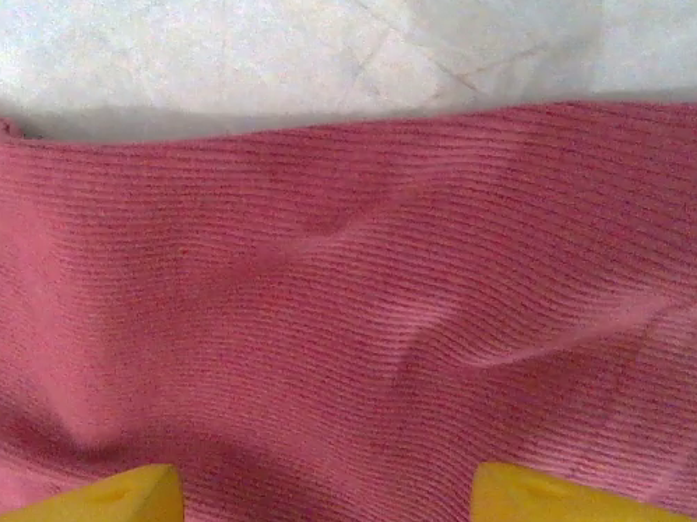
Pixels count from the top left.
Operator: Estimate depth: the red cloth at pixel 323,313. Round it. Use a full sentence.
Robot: Measured from the camera, the red cloth at pixel 323,313 is 11 cm away.
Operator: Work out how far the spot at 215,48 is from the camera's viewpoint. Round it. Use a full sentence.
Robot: The image puts the spot at 215,48 at a depth of 10 cm.
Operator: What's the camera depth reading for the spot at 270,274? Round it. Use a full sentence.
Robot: Seen from the camera, the spot at 270,274 lies at a depth of 11 cm.
